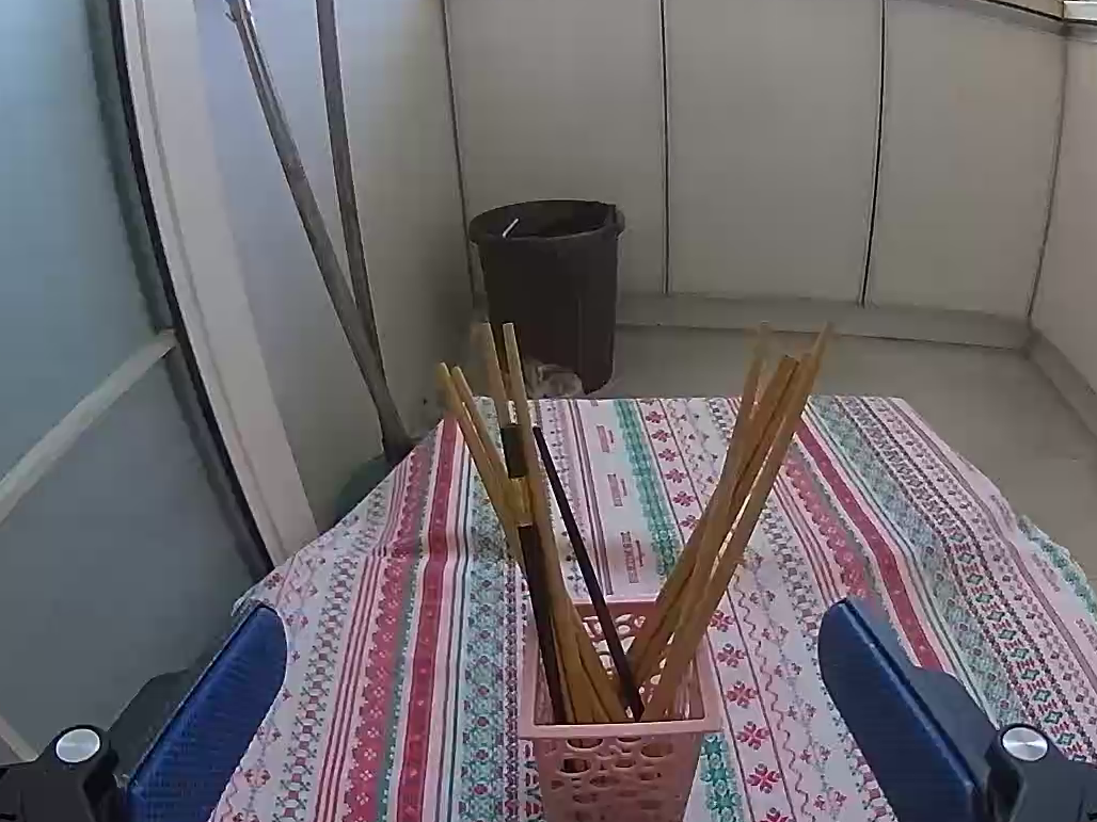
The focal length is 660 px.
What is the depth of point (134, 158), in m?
0.315
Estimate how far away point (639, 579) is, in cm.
43.1
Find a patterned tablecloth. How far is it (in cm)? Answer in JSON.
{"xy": [385, 689], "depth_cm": 36.3}
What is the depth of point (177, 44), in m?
0.324
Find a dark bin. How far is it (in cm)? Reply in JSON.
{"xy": [550, 285], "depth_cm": 100.2}
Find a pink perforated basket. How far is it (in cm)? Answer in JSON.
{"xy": [619, 763], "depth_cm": 24.0}
